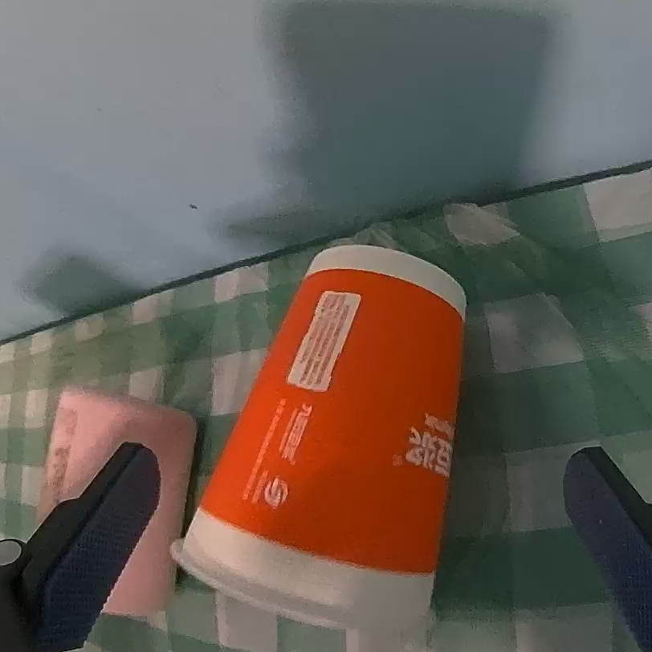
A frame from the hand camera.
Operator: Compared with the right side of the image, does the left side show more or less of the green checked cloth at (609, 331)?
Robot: less
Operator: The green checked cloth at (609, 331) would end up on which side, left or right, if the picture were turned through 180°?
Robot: left
